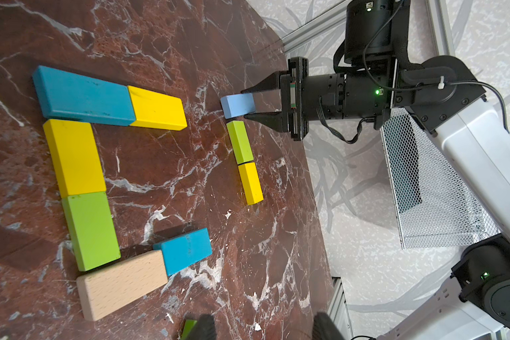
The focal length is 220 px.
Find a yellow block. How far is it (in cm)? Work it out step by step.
Position in the image: (157, 108)
Edge pixels: (132, 106), (183, 111)
Apparent size = sqrt((183 - 132)^2 + (111 - 106)^2) = 51 px
Physical size ≈ 5.4 cm
Depth = focal length * physical size / apparent size = 220 * 5.4 / 51 = 23.3 cm
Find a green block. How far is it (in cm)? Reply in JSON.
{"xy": [89, 218], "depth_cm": 16.0}
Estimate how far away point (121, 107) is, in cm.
19.2
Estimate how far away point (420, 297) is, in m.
0.66
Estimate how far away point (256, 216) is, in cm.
37.4
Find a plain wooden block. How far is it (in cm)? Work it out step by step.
Position in the image: (108, 288)
Edge pixels: (115, 264), (129, 302)
Apparent size = sqrt((129 - 115)^2 + (302 - 264)^2) = 40 px
Physical size ≈ 3.0 cm
Depth = focal length * physical size / apparent size = 220 * 3.0 / 40 = 16.5 cm
